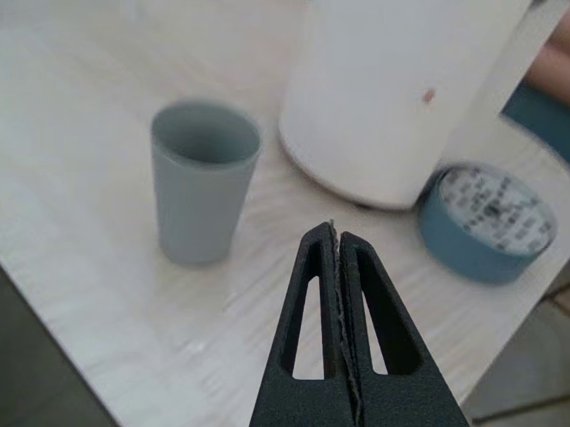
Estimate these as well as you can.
<question>What's the depth to the grey cup at column 203, row 180? I need it in cm.</question>
<answer>30.3 cm</answer>
<question>How wide is the grey cup at column 203, row 180, for grasping purposes? I need it in cm.</question>
<answer>7.0 cm</answer>
<question>What is the length of the grey cup at column 203, row 180 at its widest or tallest, whichever is longer? I need it in cm.</question>
<answer>12.7 cm</answer>
